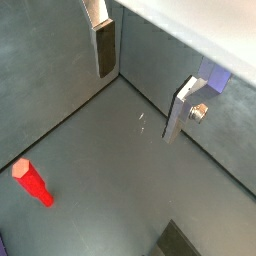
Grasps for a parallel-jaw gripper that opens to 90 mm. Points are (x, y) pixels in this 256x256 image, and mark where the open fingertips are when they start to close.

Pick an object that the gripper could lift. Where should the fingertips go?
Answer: [[17, 197], [43, 165]]

